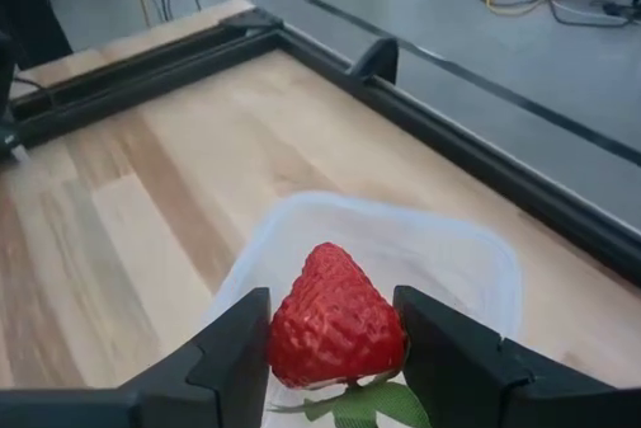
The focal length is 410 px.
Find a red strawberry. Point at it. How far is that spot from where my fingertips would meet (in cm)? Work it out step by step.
Where the fingertips would meet: at (333, 301), depth ≈ 10.9 cm
Red strawberry: at (335, 328), depth ≈ 9.2 cm
Forward = object depth − fingertip depth = 9.2 − 10.9 = -1.7 cm
Right of the fingertips ≈ -0.1 cm
Down from the fingertips ≈ 0.3 cm
Total distance = √(forward² + right² + down²) = √((-1.7)² + (-0.1)² + 0.3²) = 1.7 cm
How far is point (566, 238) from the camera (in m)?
0.30
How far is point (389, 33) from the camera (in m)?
2.43
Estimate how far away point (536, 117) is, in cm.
178.6
